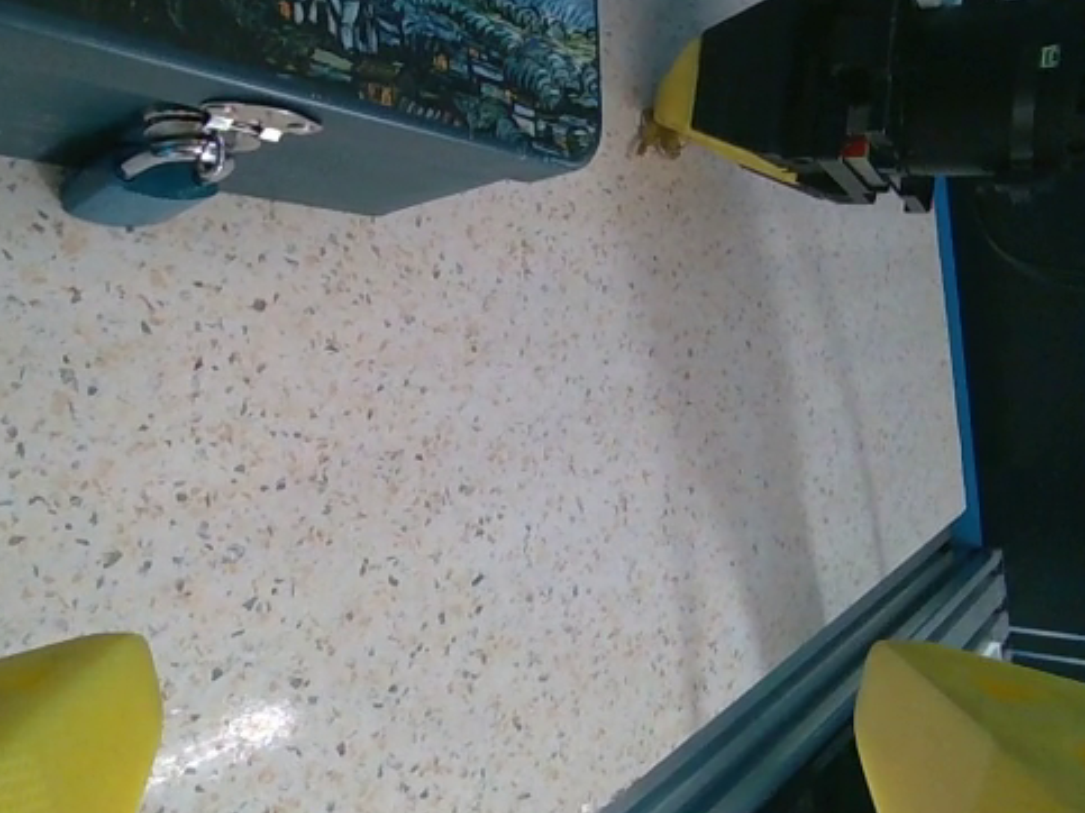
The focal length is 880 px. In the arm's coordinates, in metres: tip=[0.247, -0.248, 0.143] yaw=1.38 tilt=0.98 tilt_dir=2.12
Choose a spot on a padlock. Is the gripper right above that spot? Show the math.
Padlock: at (162, 165)
Spot straight below the gripper: (43, 573)
Gap right in the picture ≈ 0.008 m
Gap up in the picture ≈ 0.084 m
Picture right, in the arm's axes = (cos(yaw), sin(yaw)) = (cos(1.38), sin(1.38)) = (0.190, 0.982)
Picture up, in the arm's axes = (-sin(yaw), cos(yaw)) = (-0.982, 0.190)
Move = gap right × picture right + gap up × picture up = 0.008 × (0.190, 0.982) + 0.084 × (-0.982, 0.190) = (-0.081, 0.024) m
Goal = tip + move = (0.247, -0.248) + (-0.081, 0.024) = (0.166, -0.224) m
Length of the move = √((-0.081)² + 0.024²) = 0.084 m
Lined up (within 0.02 m)? 0.084 ≥ 0.02, so no
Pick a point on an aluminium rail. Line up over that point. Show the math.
Aluminium rail: at (798, 757)
Spot straight below the gripper: (43, 573)
Gap right in the picture ≈ 0.346 m
Gap up in the picture ≈ -0.115 m
Picture right, in the arm's axes = (cos(yaw), sin(yaw)) = (cos(1.38), sin(1.38)) = (0.190, 0.982)
Picture up, in the arm's axes = (-sin(yaw), cos(yaw)) = (-0.982, 0.190)
Move = gap right × picture right + gap up × picture up = 0.346 × (0.190, 0.982) + (-0.115) × (-0.982, 0.190) = (0.179, 0.318) m
Goal = tip + move = (0.247, -0.248) + (0.179, 0.318) = (0.426, 0.070) m
Length of the move = √(0.179² + 0.318²) = 0.365 m
Lined up to begin with (within 0.02 m)? 0.365 ≥ 0.02, so no
